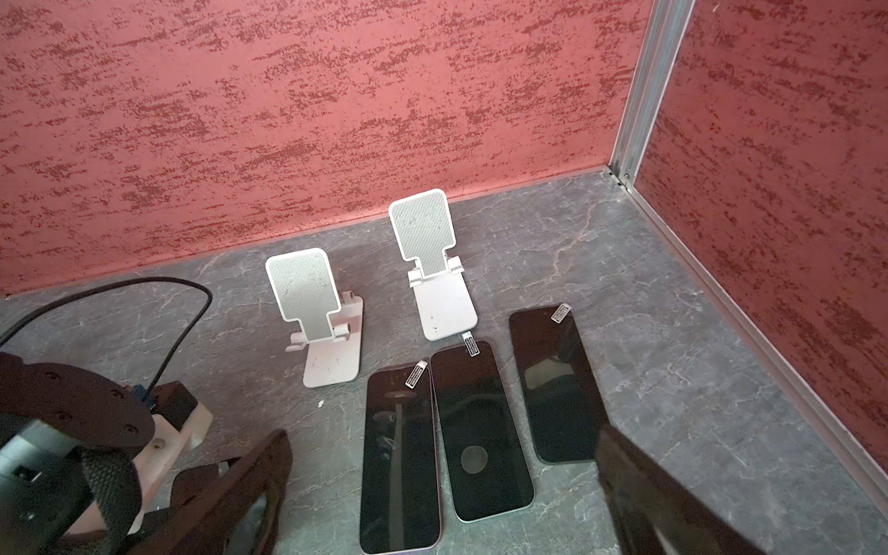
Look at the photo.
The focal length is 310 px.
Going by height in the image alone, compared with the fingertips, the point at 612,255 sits higher.
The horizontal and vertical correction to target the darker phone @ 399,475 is 3.7 cm to the left and 19.5 cm down.
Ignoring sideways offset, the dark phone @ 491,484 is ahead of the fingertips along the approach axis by 10.4 cm.
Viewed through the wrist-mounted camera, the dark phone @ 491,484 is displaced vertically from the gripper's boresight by 18.8 cm down.
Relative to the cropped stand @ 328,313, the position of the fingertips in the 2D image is lower.
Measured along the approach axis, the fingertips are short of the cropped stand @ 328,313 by 22.3 cm.
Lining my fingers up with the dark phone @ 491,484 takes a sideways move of 4.5 cm to the right.
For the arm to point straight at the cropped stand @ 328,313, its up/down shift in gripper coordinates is 10.2 cm down.
